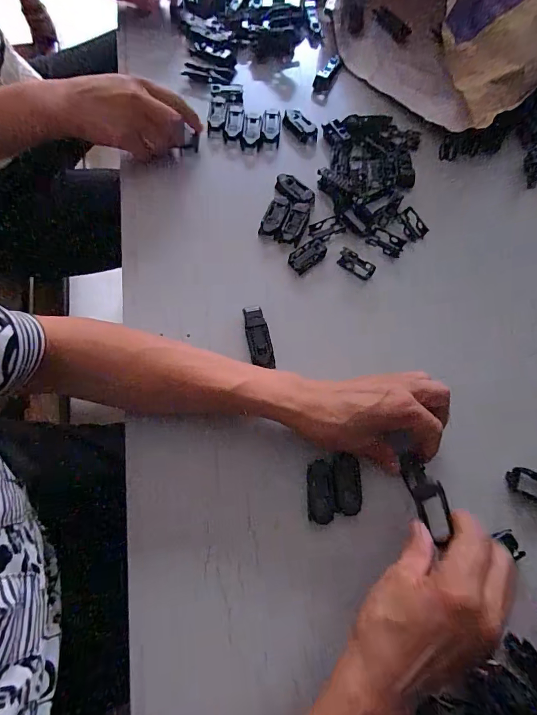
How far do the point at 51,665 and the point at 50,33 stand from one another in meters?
1.231

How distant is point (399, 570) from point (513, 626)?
0.442 ft

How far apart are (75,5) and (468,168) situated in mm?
932

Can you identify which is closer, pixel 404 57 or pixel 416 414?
pixel 416 414

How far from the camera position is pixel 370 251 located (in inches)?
16.63

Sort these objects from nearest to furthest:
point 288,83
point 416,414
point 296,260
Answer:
1. point 416,414
2. point 296,260
3. point 288,83

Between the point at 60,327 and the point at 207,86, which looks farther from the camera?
the point at 207,86

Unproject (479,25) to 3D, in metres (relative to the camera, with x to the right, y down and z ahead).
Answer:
(0.247, -0.389, 0.442)

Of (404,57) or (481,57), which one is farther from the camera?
(404,57)

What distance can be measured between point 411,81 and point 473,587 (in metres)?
0.592

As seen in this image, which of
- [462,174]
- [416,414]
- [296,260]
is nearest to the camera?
[416,414]

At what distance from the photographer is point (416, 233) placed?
0.429 m

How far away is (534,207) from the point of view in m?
0.449

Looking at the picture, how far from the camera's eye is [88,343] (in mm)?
306

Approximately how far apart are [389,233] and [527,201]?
0.593 ft

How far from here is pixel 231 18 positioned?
0.516m

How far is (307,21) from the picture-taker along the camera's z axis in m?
0.525

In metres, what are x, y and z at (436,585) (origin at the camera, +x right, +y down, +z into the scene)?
(0.103, 0.139, 0.240)

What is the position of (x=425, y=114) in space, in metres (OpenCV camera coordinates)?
(0.195, -0.302, 0.472)

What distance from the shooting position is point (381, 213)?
0.434 metres

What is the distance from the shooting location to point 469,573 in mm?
235

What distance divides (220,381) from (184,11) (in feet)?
1.776

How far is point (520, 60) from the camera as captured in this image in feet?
1.370
